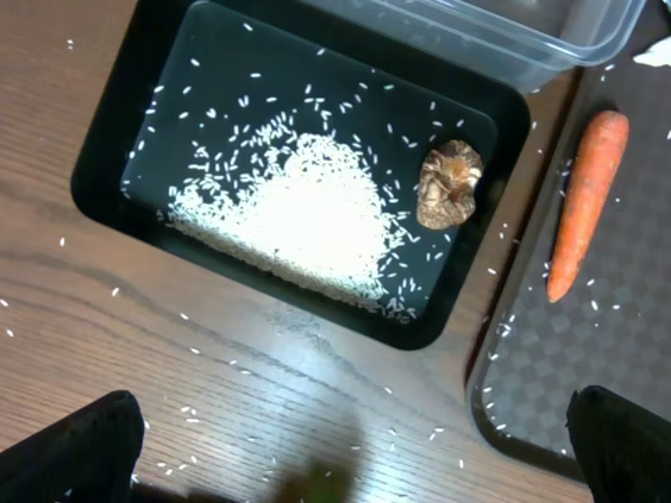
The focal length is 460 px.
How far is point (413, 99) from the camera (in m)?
0.33
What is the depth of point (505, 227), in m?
0.33
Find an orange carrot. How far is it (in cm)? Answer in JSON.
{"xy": [603, 144], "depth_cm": 30.4}
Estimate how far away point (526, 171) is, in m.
0.33
